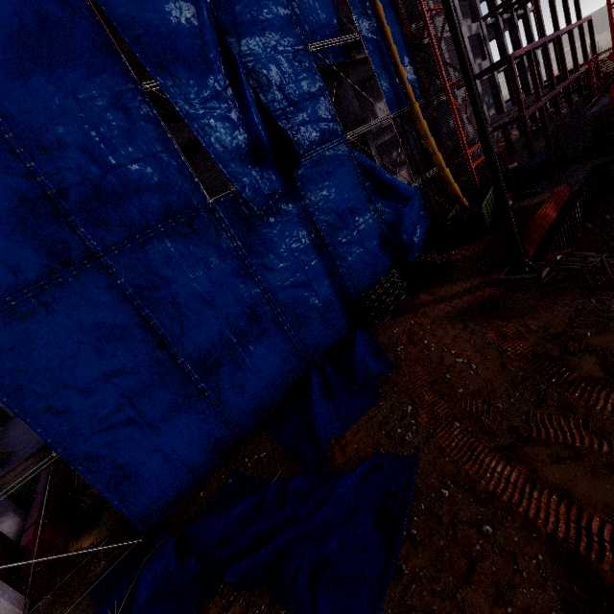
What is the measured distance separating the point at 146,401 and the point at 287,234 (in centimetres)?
808

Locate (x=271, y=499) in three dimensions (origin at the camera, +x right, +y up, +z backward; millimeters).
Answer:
(-1006, -5380, -8586)

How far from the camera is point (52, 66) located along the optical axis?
8.57 metres

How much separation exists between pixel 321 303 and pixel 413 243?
740 cm

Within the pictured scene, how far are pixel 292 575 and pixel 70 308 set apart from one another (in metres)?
8.85

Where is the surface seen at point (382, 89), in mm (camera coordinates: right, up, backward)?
(4044, 11668, -16484)

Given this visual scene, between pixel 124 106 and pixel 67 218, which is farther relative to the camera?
pixel 124 106

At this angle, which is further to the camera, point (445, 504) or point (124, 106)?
point (124, 106)

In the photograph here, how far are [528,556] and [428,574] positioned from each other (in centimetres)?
171

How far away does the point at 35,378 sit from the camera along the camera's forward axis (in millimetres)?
8289

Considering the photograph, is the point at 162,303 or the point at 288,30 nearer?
the point at 162,303

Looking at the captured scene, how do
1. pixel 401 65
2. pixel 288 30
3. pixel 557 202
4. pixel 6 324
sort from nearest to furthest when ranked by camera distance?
pixel 6 324 < pixel 288 30 < pixel 557 202 < pixel 401 65

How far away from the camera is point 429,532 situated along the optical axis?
20.1ft

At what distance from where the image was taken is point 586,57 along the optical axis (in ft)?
104

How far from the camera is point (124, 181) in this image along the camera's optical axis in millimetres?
9539

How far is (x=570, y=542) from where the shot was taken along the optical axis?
506 cm

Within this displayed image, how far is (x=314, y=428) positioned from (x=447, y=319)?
261 inches

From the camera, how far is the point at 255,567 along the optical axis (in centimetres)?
711

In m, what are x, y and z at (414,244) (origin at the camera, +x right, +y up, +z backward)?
(6.22, 3.62, -17.70)

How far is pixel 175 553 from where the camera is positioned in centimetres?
828

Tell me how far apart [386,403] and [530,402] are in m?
3.79

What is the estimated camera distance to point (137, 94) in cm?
977

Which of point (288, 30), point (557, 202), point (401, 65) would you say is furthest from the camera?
point (401, 65)
